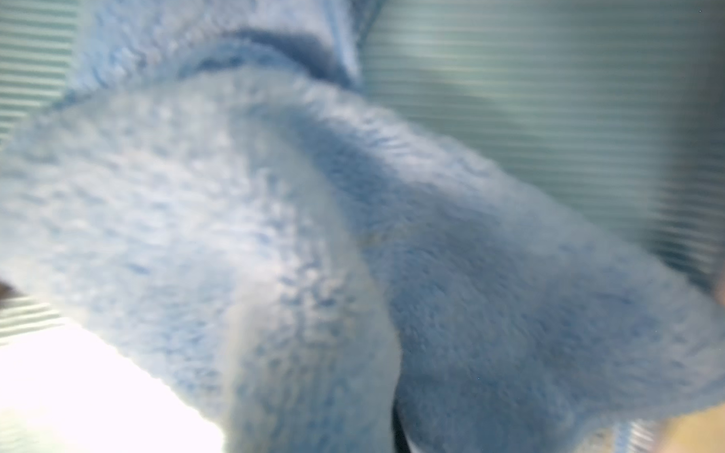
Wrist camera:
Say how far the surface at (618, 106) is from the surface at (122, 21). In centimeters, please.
13.9 cm.
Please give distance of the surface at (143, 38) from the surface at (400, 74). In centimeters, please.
7.0 cm.
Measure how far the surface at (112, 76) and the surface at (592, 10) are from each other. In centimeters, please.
13.2 cm.
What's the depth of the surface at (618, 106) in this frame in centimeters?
7.9 cm.
